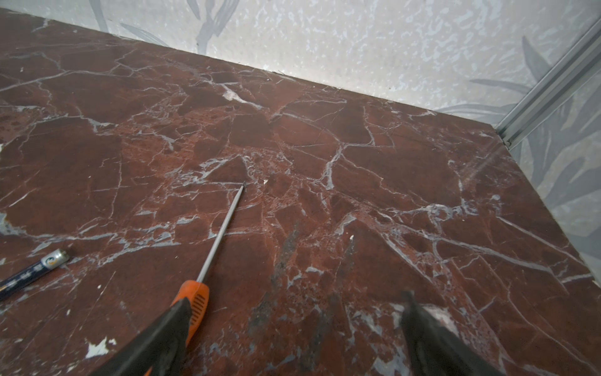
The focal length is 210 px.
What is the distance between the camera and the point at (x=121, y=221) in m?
0.180 metres
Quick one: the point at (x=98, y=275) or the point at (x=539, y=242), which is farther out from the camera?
the point at (x=539, y=242)
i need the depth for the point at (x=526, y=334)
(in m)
0.169 metres
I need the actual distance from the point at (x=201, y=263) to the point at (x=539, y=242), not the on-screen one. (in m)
0.343 metres
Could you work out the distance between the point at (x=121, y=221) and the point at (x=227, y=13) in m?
0.369 metres
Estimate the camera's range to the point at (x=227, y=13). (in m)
0.371 metres
